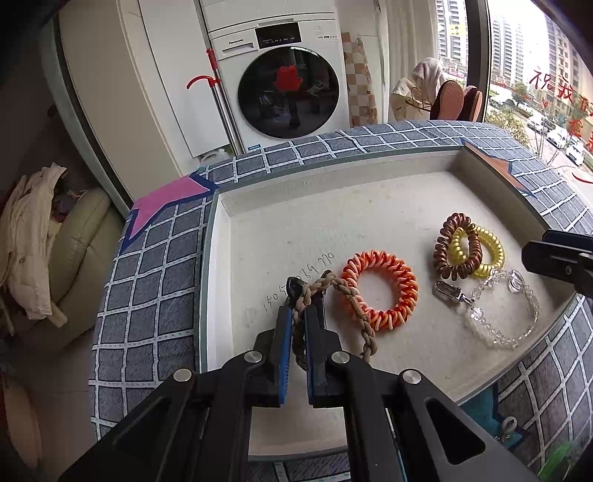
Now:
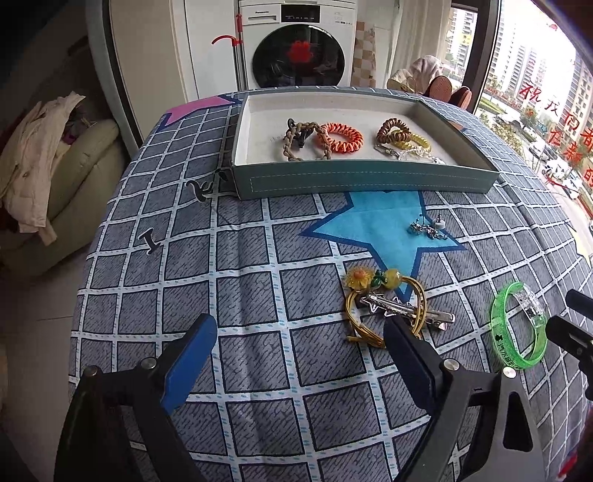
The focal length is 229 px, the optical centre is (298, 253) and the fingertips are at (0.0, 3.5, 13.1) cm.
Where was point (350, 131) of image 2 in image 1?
[395, 265]
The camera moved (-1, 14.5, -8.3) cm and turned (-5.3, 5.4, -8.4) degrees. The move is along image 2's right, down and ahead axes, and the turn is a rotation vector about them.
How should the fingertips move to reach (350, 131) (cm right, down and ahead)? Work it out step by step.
Same point in image 1: (395, 265)
Lens distortion: too large to triangulate
Depth by eye: about 23.3 cm
Right of the camera: about 6.0 cm
Down from the camera: about -14.2 cm
Offset = (right, down, depth) - fingertips = (6.0, -14.2, 23.3) - (0.0, 3.5, 13.1) = (6.0, -17.7, 10.2) cm
Would closing now pinch that exact spot? no
